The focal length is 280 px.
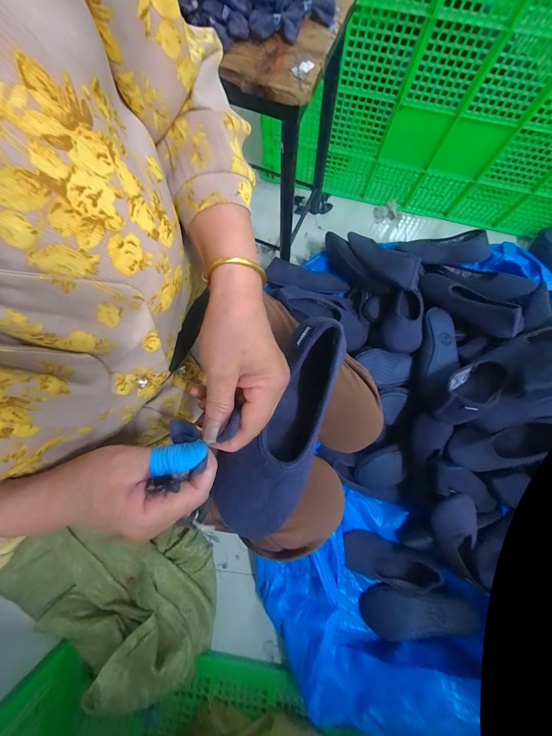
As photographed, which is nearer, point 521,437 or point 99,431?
point 99,431

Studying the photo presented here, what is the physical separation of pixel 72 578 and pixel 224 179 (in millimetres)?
987

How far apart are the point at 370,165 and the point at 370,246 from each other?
0.30 meters

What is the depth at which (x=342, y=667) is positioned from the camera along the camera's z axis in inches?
26.17

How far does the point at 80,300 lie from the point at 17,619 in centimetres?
104.0

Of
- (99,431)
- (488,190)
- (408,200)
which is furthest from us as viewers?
(408,200)

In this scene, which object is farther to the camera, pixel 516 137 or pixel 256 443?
pixel 516 137

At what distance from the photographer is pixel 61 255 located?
0.14 meters

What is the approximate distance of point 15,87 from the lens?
0.358 ft

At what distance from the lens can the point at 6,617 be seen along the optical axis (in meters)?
0.71

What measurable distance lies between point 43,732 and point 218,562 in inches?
19.68

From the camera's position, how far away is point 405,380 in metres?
0.71

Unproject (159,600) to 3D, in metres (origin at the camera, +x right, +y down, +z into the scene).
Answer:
(-0.289, 0.577, 0.685)

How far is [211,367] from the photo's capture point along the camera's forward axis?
201mm

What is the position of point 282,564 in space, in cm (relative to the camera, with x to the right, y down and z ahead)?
(1.5, 50.4, 70.5)

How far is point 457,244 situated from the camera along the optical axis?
78.6cm

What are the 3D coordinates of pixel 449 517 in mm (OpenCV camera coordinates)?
(383, 329, 606)

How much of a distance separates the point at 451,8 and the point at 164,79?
69.5cm

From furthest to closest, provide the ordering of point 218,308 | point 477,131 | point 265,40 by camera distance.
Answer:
point 477,131 → point 265,40 → point 218,308

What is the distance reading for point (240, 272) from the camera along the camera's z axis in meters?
0.22

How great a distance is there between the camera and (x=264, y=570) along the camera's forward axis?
0.70 metres

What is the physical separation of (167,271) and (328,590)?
2.479ft

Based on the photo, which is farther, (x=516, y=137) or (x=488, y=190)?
(x=488, y=190)
